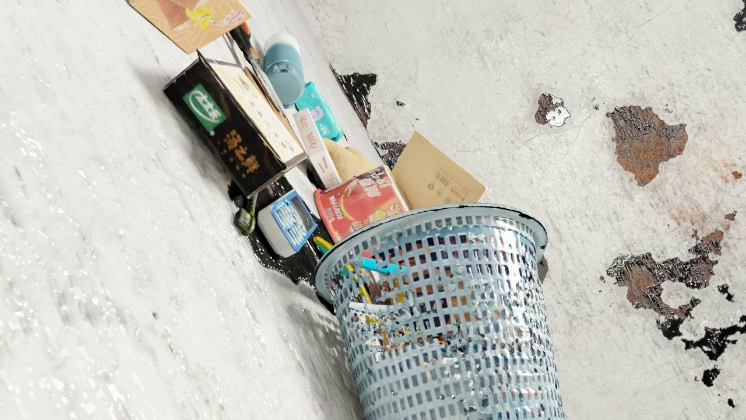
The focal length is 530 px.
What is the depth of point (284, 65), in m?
0.84
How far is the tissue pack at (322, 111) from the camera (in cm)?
102.1
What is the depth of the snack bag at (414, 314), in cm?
77.9
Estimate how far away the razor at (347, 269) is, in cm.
62.3
